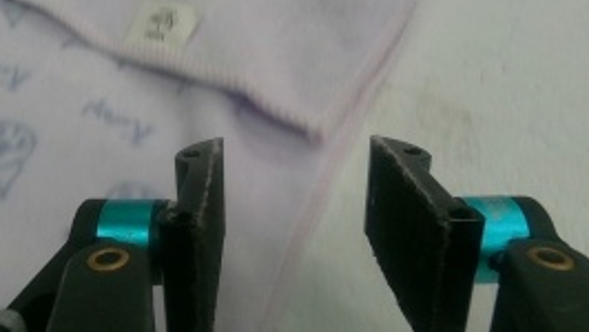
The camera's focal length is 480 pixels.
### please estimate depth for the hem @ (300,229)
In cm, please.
14.0 cm.

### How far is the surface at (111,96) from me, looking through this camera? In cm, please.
16.5 cm.

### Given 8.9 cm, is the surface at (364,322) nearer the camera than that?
Nope.

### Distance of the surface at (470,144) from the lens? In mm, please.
160 mm.

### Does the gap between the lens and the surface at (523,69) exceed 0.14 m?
Yep.

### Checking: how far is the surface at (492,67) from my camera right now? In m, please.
0.181 m.

